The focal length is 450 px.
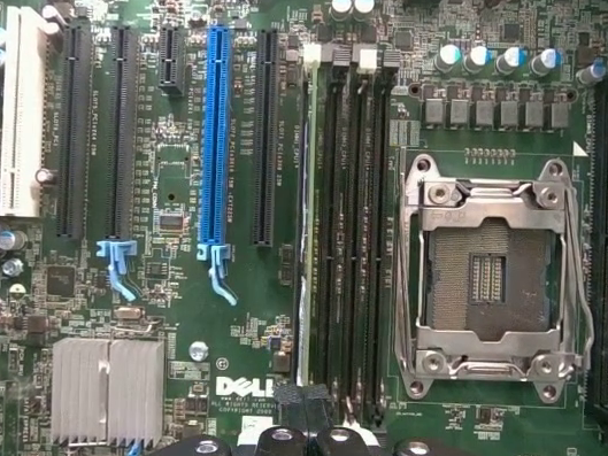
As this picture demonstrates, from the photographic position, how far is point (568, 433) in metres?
0.197

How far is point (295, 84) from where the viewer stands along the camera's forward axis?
0.638ft

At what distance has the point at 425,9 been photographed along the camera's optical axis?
197mm

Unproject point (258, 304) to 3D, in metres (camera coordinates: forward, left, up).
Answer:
(0.193, 0.020, -0.033)

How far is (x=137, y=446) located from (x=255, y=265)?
0.297 feet

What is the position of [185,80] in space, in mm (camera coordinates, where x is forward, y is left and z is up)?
(194, 51, 64)

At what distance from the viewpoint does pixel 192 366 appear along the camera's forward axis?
192 millimetres

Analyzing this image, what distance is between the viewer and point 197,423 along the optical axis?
19.1 cm

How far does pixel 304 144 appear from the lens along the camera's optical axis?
7.49 inches

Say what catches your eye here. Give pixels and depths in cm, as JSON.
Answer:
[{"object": "ram", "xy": [312, 226], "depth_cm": 18.9}, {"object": "ribbed silver heat sink", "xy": [105, 391], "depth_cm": 18.2}, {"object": "processor socket", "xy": [489, 277], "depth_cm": 19.4}]

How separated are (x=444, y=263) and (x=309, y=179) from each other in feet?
0.220

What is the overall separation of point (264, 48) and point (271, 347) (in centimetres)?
12.6

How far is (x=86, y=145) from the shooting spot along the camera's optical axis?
18.9 cm

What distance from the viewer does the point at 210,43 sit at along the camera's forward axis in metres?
0.185

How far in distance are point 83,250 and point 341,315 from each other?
0.115 meters
